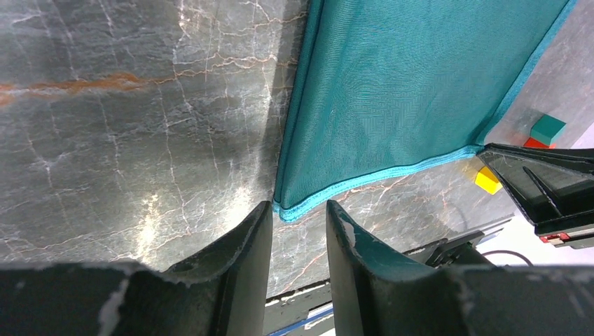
gap between jaw tips and the yellow cube at <485, 181>?
31.3 cm
is the gripper right of the cloth at <415, 68>
nope
tcp to the cloth at <415, 68> along the approach axis, how far
7.8 cm
